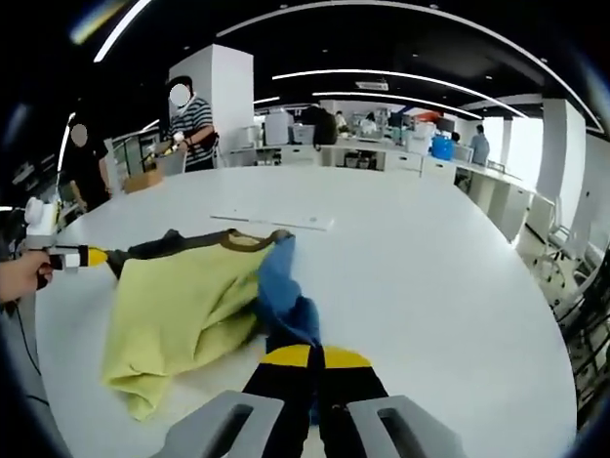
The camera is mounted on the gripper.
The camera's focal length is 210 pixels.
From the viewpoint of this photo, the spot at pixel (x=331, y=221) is 0.42 m away.
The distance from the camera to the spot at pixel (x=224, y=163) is 2.65 m.
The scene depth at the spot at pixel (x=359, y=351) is 0.17 m.
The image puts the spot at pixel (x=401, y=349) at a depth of 0.17 m.
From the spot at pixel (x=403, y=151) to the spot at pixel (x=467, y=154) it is 1.39 m.
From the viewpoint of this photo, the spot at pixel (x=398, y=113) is 4.57 m away.
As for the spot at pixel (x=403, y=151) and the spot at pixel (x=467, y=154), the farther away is the spot at pixel (x=467, y=154).
